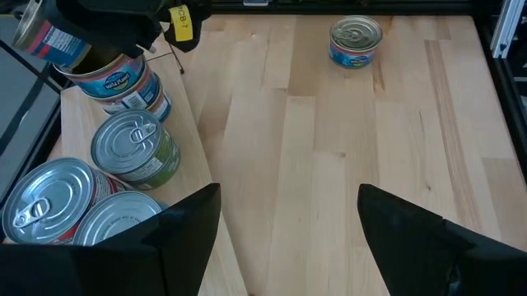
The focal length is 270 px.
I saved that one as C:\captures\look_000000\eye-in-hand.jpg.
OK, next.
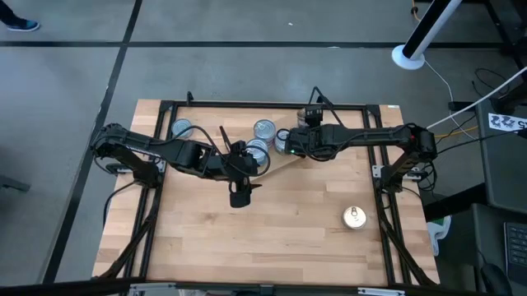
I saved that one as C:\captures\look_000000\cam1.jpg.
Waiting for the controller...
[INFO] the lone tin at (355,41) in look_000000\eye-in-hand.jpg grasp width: 3 inches
